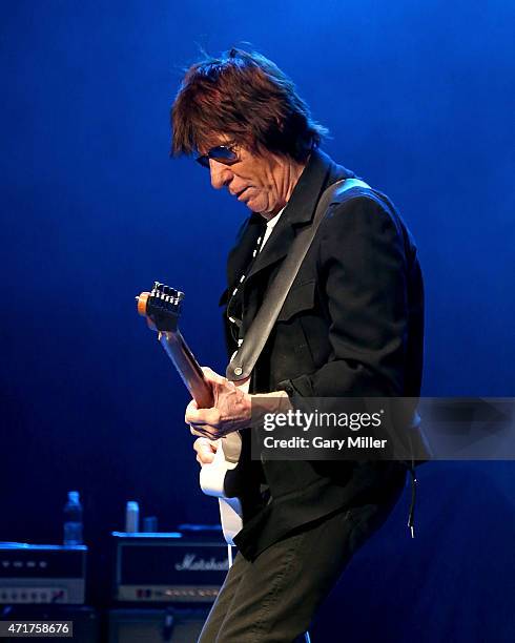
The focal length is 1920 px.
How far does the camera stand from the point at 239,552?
397cm

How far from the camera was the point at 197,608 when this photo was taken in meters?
7.12

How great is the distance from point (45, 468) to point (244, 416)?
5861 mm

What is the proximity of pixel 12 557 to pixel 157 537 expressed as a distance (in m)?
0.57

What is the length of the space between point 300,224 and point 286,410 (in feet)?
1.78

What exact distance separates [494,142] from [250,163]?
16.3 ft

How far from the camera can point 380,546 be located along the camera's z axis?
901cm

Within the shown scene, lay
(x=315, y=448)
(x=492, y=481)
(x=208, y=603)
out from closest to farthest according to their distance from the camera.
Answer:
(x=315, y=448) → (x=208, y=603) → (x=492, y=481)

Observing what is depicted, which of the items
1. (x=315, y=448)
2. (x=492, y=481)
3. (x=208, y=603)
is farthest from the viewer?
(x=492, y=481)

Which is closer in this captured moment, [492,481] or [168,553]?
[168,553]

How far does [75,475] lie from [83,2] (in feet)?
7.57

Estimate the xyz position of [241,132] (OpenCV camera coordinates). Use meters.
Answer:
(-0.04, -0.41, 4.16)

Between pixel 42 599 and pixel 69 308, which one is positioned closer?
pixel 42 599

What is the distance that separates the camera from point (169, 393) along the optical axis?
9.38 metres

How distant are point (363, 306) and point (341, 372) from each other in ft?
0.42

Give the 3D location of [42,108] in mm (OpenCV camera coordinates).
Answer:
(-1057, -1047, 9453)

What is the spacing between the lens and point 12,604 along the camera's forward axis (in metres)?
7.25

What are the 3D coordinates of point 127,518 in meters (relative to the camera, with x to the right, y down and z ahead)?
(-0.58, 0.88, 8.59)

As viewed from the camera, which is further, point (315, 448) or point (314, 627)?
point (314, 627)

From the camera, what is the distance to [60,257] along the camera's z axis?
9461 millimetres

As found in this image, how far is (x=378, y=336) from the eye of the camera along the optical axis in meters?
3.49

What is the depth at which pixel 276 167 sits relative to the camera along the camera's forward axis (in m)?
4.27

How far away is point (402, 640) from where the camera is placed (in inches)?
349
